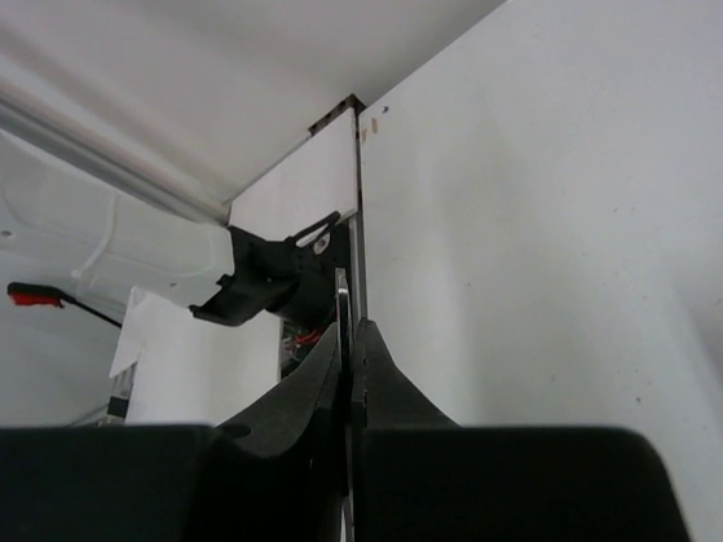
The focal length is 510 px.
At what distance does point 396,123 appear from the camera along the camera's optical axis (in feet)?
1.995

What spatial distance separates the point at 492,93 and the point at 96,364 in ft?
4.075

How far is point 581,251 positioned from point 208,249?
11.45 inches

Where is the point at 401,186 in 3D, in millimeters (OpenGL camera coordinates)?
(43, 91, -552)

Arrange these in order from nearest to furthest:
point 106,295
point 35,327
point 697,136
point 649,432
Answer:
point 649,432 < point 697,136 < point 106,295 < point 35,327

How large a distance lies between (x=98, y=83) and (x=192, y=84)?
4.85 inches

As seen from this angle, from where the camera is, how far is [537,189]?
1.380 ft

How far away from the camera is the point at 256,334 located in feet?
2.075

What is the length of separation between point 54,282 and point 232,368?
0.672 meters

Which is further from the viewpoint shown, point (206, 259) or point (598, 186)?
point (206, 259)

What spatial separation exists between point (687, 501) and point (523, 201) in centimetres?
24.5

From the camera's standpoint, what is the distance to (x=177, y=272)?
1.327 feet

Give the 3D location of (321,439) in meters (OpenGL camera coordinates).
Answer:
(-0.006, -0.024, -0.074)

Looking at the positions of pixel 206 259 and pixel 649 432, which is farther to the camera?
pixel 206 259

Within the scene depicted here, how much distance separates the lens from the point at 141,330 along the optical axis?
2.975 ft

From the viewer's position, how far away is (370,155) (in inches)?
24.46

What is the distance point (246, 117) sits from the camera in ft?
2.410

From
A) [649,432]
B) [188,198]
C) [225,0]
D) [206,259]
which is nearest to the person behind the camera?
[649,432]

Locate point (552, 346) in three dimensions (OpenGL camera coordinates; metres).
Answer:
(0.134, -0.053, -0.355)

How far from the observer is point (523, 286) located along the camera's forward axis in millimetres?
393

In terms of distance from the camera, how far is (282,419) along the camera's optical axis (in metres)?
0.079

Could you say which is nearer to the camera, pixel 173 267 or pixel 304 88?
pixel 173 267

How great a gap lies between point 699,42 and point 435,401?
0.338m
